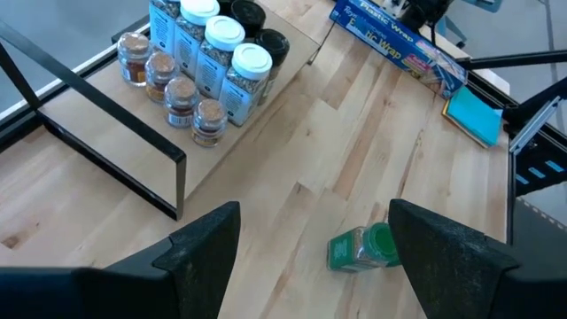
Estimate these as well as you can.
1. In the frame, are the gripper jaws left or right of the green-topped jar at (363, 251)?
left
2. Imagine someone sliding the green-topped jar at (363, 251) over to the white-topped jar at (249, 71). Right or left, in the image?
left
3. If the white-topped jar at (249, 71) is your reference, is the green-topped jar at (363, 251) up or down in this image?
down
